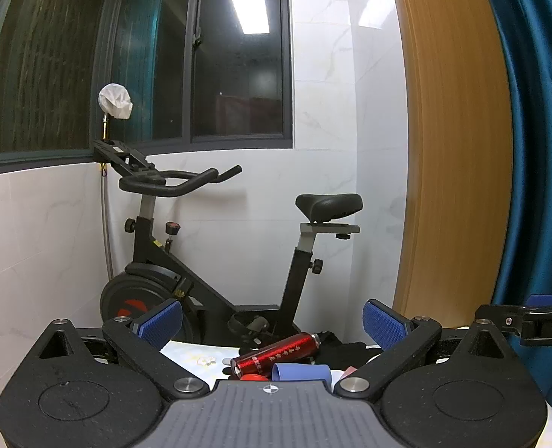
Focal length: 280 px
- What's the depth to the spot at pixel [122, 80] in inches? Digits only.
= 46.0
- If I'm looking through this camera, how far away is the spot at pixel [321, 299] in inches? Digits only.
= 49.0
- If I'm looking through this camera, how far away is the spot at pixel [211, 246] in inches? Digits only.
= 47.2
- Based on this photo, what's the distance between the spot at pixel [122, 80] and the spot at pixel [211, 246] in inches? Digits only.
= 38.9
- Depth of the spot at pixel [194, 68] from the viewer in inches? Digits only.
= 44.9
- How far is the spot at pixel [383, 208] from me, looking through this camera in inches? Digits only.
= 31.9
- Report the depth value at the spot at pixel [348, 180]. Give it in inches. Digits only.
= 44.9
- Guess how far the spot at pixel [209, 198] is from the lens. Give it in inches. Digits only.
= 45.7
